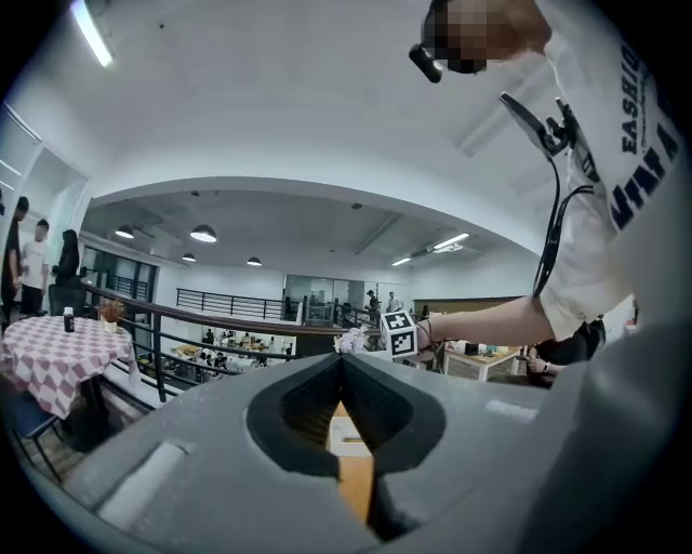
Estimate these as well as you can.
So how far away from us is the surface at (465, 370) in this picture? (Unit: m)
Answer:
1.224 m.
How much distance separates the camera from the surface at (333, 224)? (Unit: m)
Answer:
4.815 m.
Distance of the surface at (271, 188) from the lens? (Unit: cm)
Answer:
133.9 cm.
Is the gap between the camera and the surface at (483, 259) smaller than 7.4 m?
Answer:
Yes.
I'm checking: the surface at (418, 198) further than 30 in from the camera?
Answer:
Yes.
